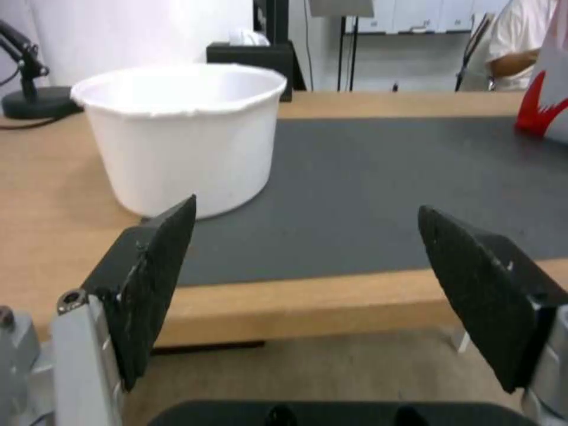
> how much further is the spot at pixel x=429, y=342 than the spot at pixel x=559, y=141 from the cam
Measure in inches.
26.4 in.
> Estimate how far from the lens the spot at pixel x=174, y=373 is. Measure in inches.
42.5 in.
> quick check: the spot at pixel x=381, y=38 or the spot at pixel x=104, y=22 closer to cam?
The spot at pixel x=104, y=22.
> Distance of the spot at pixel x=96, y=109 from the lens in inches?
10.4 in.
